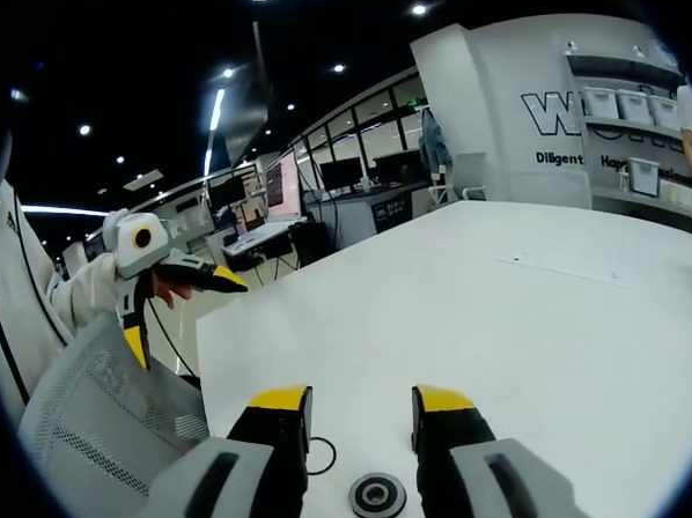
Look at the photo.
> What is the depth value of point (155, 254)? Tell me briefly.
About 9.3 inches from the camera.
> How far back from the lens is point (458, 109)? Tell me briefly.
76.0 inches from the camera.
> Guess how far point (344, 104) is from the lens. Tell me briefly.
Approximately 147.3 inches.
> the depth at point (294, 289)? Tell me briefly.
Depth: 21.8 inches.
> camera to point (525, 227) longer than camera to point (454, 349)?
yes
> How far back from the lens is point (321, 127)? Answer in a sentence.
I'd estimate 182.6 inches.
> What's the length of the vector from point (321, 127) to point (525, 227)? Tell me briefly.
Around 196.5 inches.
